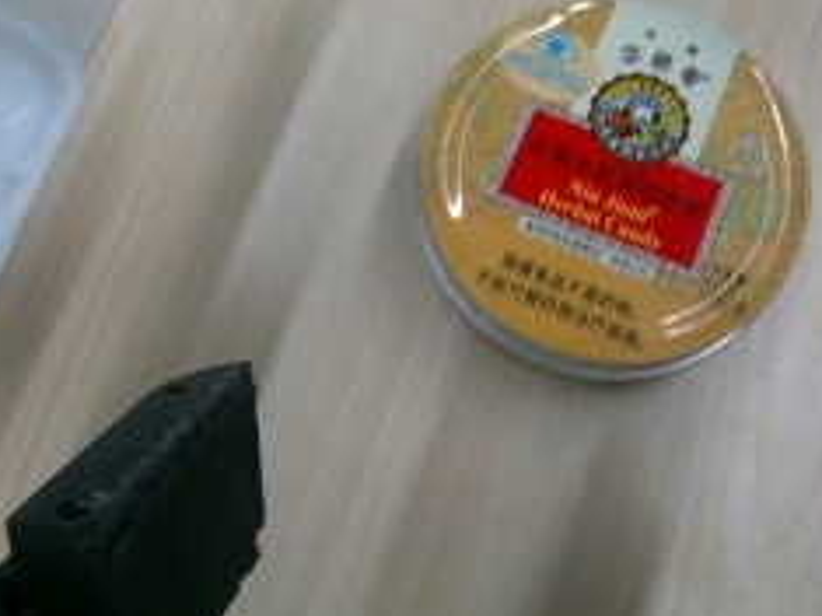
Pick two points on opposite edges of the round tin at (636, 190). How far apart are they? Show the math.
Physical size ≈ 6.8 cm
Opposite edges: (424, 190), (806, 190)
Size in the image = 806 − 424 = 382 px
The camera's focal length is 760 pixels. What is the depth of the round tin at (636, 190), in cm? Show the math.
Distance = focal length × physical size ÷ size in the image = 760 × 6.8 ÷ 382 = 13.5 cm
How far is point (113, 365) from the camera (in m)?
0.15
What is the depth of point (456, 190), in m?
0.13
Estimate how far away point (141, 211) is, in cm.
15.6
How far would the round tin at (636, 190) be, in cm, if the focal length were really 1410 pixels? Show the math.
Distance = focal length × physical size ÷ size in the image = 1410 × 6.8 ÷ 382 = 25.1 cm
